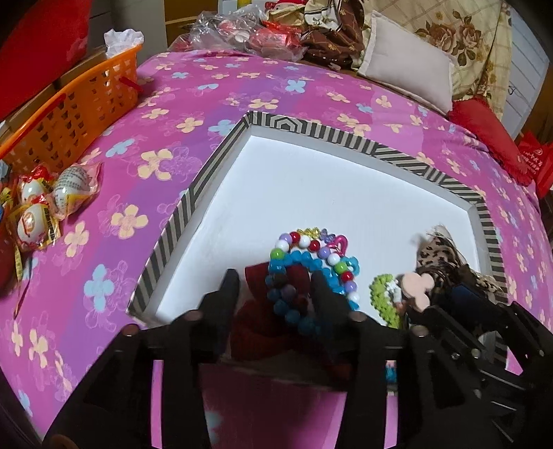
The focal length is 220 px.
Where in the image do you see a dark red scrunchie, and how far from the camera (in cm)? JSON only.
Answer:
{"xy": [255, 276], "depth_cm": 14.1}

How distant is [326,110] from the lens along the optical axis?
311 mm

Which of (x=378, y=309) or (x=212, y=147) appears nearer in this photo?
(x=378, y=309)

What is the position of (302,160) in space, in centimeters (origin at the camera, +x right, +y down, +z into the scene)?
(2.8, -6.9, 22.5)

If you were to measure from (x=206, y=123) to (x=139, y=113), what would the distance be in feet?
0.484

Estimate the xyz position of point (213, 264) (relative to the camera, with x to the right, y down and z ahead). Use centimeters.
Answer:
(-4.8, 3.0, 15.7)

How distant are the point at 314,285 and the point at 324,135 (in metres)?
0.173

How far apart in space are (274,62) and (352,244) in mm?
535

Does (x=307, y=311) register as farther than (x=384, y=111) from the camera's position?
No

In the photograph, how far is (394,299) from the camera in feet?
0.476

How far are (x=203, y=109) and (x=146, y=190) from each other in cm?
16.9

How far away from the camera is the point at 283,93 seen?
33.1 centimetres

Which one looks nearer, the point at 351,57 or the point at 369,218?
the point at 369,218

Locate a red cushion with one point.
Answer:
(486, 133)

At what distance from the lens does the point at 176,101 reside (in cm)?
29.7

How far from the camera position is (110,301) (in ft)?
0.426

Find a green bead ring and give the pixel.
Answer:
[381, 296]

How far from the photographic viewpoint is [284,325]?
120 mm

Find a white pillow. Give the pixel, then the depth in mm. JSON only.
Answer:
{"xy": [405, 63], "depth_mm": 512}

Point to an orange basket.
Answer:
[73, 108]

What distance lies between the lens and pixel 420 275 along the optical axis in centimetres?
15.5

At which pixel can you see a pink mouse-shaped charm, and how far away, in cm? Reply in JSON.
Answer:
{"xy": [414, 286], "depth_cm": 14.3}

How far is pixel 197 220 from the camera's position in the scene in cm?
16.9
